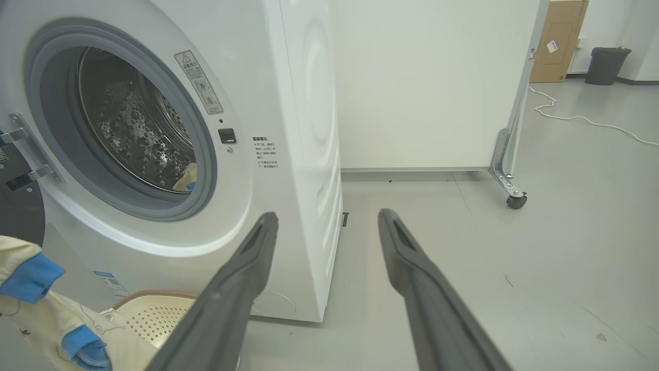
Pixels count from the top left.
Prompt: Compare the point at (x=307, y=348) with the dark bin seen at (x=607, y=65): which one is closer to the camera?
Response: the point at (x=307, y=348)

Prompt: How far off is the point at (x=474, y=37) from whoever took this picture?
Response: about 781 mm

Prompt: Estimate the camera's range to the point at (x=569, y=145).
Response: about 1212 mm

Prompt: How far away from the viewer does the point at (x=593, y=116) sit?
Response: about 1437 mm

Prompt: Which one's further back, the point at (x=576, y=110) or the point at (x=197, y=189)?
Response: the point at (x=576, y=110)

Prompt: Distance, the point at (x=593, y=116) to the dark bin seen at (x=607, y=65)?
Response: about 678 mm

